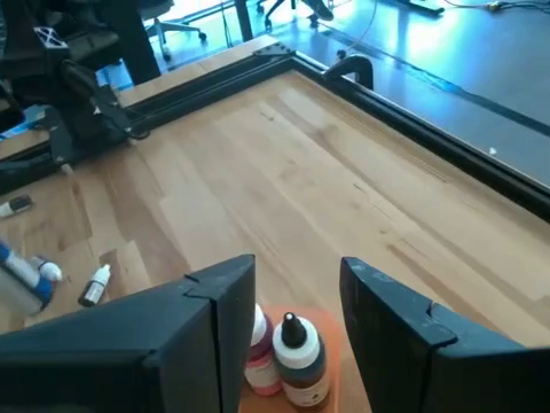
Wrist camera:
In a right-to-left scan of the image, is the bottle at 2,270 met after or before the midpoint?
After.
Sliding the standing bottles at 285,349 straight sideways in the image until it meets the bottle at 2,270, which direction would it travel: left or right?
Left.
